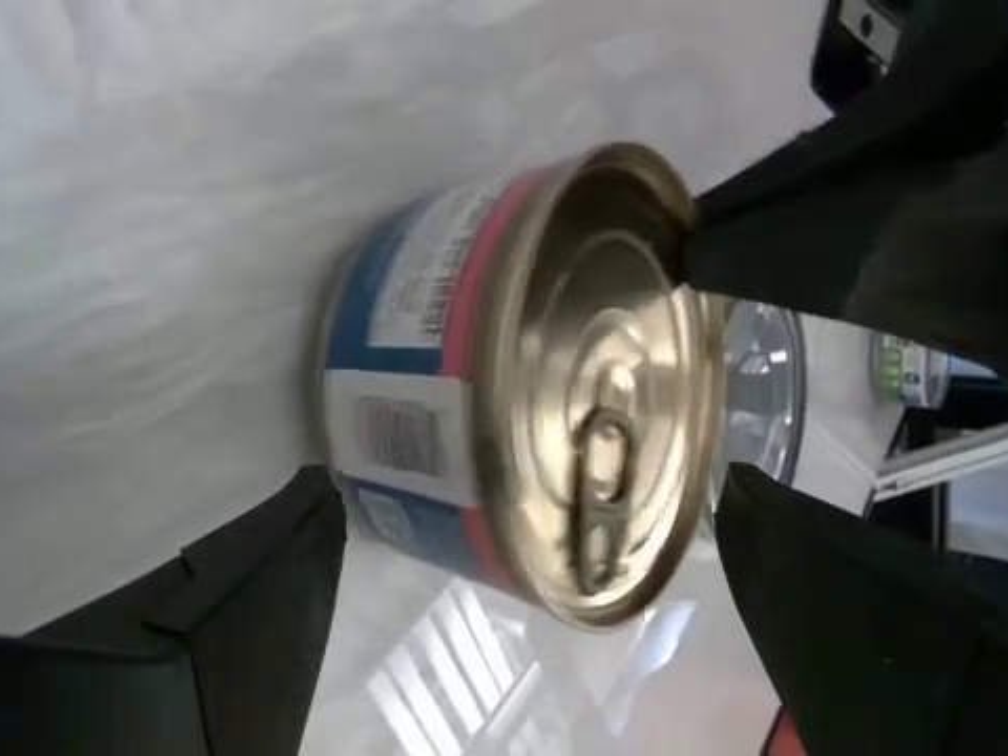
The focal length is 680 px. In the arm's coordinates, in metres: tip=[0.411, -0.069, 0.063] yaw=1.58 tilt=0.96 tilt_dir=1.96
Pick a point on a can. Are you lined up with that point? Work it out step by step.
Can: at (523, 366)
Where the gripper would land, going straight down: (528, 503)
Offset right in the picture ~ -0.008 m
Offset up in the picture ~ 0.022 m
Picture right, in the arm's axes = (cos(yaw), sin(yaw)) = (cos(1.58), sin(1.58)) = (-0.009, 1.000)
Picture up, in the arm's axes = (-sin(yaw), cos(yaw)) = (-1.000, -0.009)
Move = offset right * picture right + offset up * picture up = -0.008 * (-0.009, 1.000) + 0.022 * (-1.000, -0.009) = (-0.022, -0.008) m
New position = tip + move = (0.411, -0.069) + (-0.022, -0.008) = (0.389, -0.077) m
Length of the move = sqrt((-0.022)**2 + (-0.008)**2) = 0.023 m
Lined up (within 0.02 m)? 0.023 >= 0.02, so no
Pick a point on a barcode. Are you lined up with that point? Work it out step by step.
Barcode: at (397, 423)
Where the gripper would land, going straight down: (528, 503)
Offset right in the picture ~ -0.016 m
Offset up in the picture ~ 0.013 m
Picture right, in the arm's axes = (cos(yaw), sin(yaw)) = (cos(1.58), sin(1.58)) = (-0.009, 1.000)
Picture up, in the arm's axes = (-sin(yaw), cos(yaw)) = (-1.000, -0.009)
Move = offset right * picture right + offset up * picture up = -0.016 * (-0.009, 1.000) + 0.013 * (-1.000, -0.009) = (-0.013, -0.016) m
New position = tip + move = (0.411, -0.069) + (-0.013, -0.016) = (0.398, -0.085) m
Length of the move = sqrt((-0.013)**2 + (-0.016)**2) = 0.021 m
Lined up (within 0.02 m)? 0.021 >= 0.02, so no
